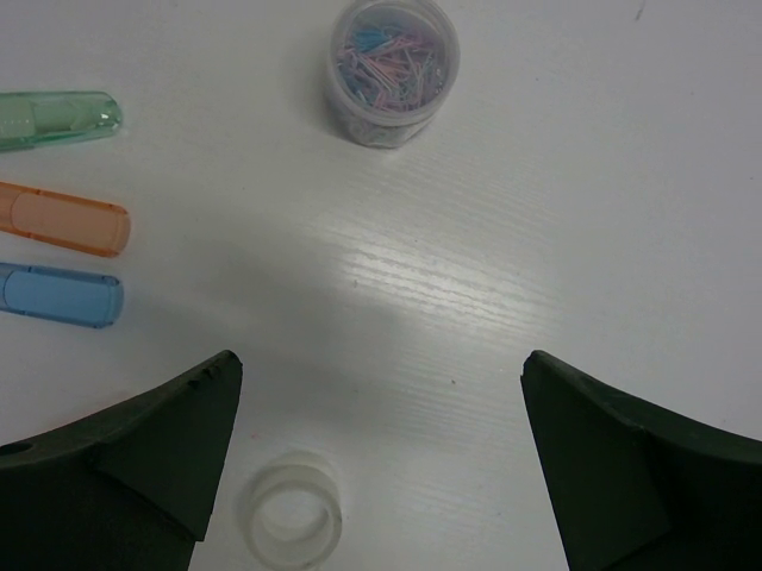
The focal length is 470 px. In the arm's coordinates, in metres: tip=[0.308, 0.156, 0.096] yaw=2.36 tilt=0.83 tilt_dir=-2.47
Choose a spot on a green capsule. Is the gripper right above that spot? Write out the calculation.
Green capsule: pixel (41, 118)
Spot straight below the gripper: (356, 328)
Offset right in the image ≈ -0.151 m
Offset up in the image ≈ 0.107 m
Image right, in the arm's axes = (cos(yaw), sin(yaw)) = (cos(2.36), sin(2.36)) = (-0.710, 0.704)
Image up, in the arm's axes = (-sin(yaw), cos(yaw)) = (-0.704, -0.710)
Move = offset right * image right + offset up * image up = -0.151 * (-0.710, 0.704) + 0.107 * (-0.704, -0.710) = (0.032, -0.182) m
Goal = tip + move = (0.308, 0.156) + (0.032, -0.182) = (0.340, -0.026) m
Length of the move = sqrt(0.032^2 + (-0.182)^2) = 0.185 m
Lined up (within 0.02 m)? 0.185 >= 0.02, so no
